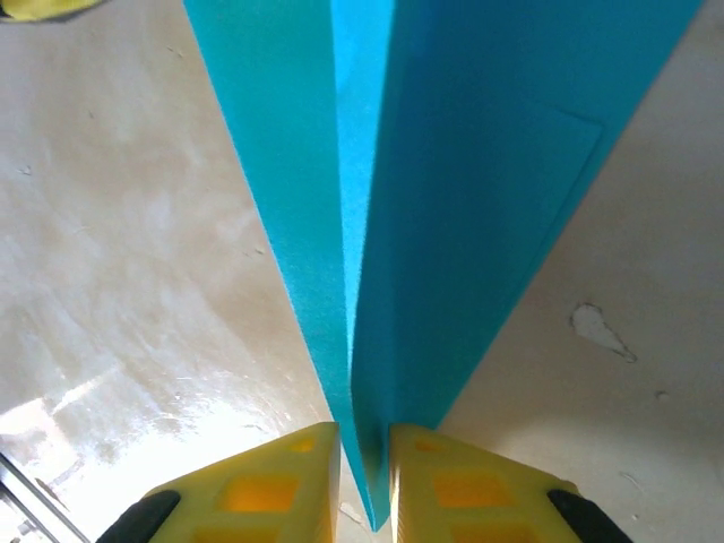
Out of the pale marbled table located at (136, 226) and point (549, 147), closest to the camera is point (549, 147).
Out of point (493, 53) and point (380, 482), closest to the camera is point (493, 53).
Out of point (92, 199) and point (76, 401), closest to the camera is point (92, 199).
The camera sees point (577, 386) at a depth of 78 mm.
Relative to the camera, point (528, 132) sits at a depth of 68 mm.
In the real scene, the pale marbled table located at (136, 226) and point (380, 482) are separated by 98 mm, point to point.
